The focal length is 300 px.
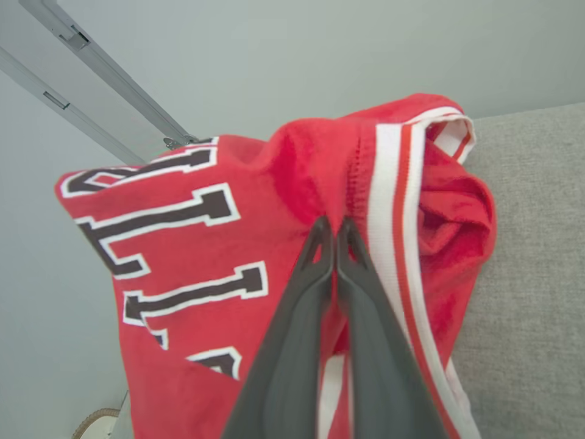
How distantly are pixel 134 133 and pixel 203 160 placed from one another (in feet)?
1.953

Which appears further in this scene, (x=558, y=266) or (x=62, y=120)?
(x=62, y=120)

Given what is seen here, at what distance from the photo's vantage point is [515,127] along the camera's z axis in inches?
6.87

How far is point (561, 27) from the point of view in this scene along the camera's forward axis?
1.044ft

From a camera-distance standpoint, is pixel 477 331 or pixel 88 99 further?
pixel 88 99

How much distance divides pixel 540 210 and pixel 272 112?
20.45 inches

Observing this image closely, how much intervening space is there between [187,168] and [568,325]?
16.2 centimetres

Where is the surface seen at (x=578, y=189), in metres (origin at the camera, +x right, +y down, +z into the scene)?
(0.142, -0.015, 0.130)

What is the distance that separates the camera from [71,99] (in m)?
0.525

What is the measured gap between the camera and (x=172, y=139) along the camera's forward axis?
710 millimetres

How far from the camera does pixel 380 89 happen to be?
47.2 cm

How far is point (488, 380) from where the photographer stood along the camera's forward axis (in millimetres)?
110

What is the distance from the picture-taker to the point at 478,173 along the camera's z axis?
16.5 cm

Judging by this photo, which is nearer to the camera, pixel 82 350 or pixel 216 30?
pixel 216 30

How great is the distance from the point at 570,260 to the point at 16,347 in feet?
2.131

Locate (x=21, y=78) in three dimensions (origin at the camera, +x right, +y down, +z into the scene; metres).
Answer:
(-0.411, -0.213, 0.466)

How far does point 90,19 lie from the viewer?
506 millimetres
